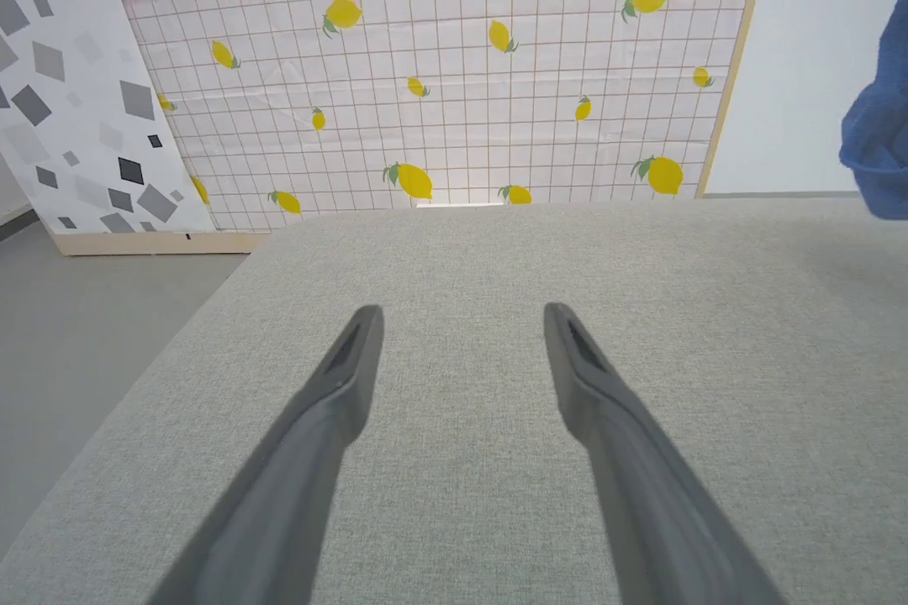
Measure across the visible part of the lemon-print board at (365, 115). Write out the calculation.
Physical size: about 124.4 cm
Opposite edges: (165, 115), (718, 115)
Apparent size = 718 - 165 = 553 px
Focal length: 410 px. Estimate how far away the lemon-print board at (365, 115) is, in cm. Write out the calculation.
Distance = focal length * physical size / apparent size = 410 * 124.4 / 553 = 92.2 cm
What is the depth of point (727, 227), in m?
0.408
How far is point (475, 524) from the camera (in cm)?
20.4
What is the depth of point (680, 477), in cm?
6.1
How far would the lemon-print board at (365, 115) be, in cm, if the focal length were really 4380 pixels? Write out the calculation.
Distance = focal length * physical size / apparent size = 4380 * 124.4 / 553 = 985.3 cm
